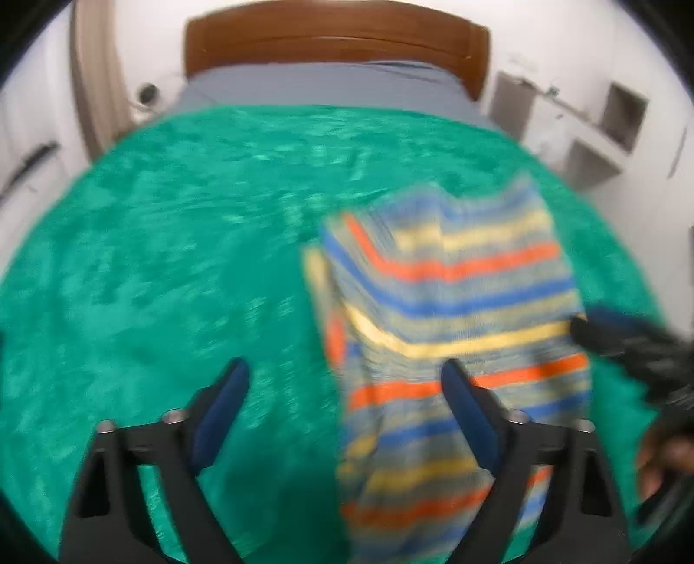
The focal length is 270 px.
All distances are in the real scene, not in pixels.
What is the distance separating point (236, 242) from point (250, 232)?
20 millimetres

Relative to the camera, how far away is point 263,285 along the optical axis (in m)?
0.229

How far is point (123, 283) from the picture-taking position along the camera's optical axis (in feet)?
0.706

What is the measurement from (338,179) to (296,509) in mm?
376

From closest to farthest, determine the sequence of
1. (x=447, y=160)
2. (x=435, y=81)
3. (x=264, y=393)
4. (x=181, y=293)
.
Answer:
(x=264, y=393) → (x=181, y=293) → (x=447, y=160) → (x=435, y=81)

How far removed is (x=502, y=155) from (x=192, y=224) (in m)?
0.682

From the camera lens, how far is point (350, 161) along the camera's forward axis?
0.404 metres

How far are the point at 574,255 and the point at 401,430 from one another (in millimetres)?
379

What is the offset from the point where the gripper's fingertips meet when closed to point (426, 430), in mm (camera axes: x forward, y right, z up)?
(14, 51, -54)

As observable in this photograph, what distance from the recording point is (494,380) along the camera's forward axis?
0.569 ft

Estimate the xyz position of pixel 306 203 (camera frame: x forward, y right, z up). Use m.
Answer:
(0.313, -0.047, 0.102)

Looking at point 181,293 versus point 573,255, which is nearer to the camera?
point 181,293

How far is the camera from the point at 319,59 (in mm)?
1049

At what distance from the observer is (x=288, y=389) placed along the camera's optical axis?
173mm

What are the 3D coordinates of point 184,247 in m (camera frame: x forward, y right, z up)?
(0.254, -0.176, 0.044)

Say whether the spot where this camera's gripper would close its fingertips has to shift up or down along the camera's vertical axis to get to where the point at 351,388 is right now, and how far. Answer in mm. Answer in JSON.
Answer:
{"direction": "down", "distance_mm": 31}

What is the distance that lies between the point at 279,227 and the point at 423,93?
3.773ft

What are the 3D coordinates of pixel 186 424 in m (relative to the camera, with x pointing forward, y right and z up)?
(0.064, -0.049, -0.042)

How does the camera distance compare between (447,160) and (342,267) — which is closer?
(342,267)

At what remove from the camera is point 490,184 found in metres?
0.407

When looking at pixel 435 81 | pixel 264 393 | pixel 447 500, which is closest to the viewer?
pixel 447 500

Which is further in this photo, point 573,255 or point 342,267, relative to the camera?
point 573,255

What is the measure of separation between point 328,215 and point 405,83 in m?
1.184

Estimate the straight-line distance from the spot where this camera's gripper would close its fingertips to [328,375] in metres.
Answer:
0.059

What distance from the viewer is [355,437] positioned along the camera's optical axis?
14.8cm

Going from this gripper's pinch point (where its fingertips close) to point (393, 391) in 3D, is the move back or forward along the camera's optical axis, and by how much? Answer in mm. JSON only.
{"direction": "forward", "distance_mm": 30}

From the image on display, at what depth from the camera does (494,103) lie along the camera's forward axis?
131.8 cm
